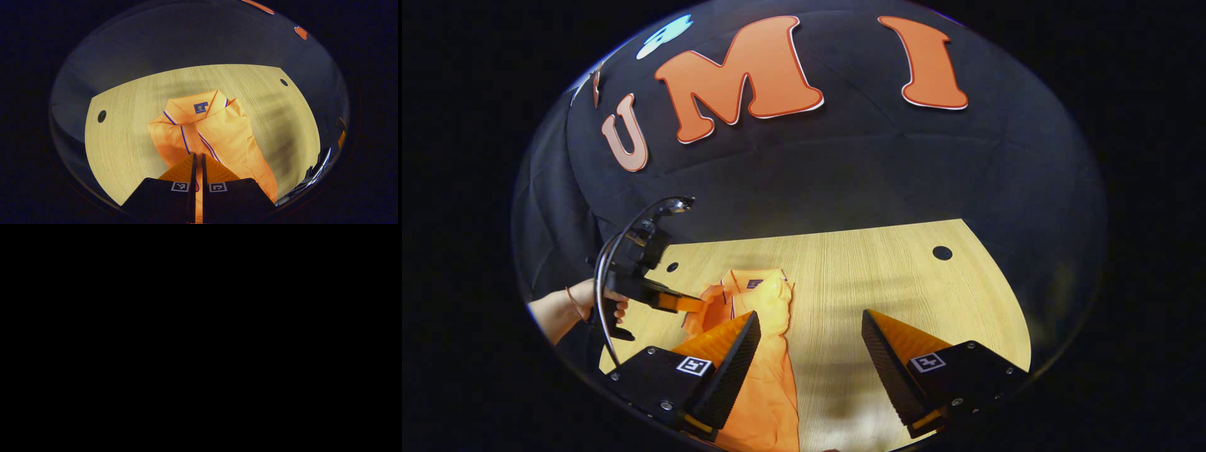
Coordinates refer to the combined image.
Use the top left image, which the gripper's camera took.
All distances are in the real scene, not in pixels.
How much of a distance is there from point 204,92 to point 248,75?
0.21 m

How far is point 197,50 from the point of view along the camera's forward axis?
10.27 inches

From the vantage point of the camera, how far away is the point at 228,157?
7.86 inches

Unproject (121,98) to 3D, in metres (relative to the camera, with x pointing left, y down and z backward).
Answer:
(0.303, -0.070, -0.295)

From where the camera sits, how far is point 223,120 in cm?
23.9

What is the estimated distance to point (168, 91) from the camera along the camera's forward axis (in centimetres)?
31.0

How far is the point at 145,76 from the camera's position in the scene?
1.092ft

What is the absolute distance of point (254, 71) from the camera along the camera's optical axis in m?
0.35

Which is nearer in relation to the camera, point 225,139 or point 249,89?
point 225,139

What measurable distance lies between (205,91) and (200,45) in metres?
0.17

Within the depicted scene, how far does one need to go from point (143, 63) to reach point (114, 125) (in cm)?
25.7

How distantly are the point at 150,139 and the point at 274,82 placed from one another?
53.5 centimetres

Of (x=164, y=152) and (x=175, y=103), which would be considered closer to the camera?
(x=164, y=152)

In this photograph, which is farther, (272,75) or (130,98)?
(272,75)

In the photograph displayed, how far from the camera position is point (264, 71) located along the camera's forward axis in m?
0.36

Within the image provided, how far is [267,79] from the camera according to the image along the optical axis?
33.0 centimetres

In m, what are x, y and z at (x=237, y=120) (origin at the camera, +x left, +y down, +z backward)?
(-0.096, 0.016, -0.235)
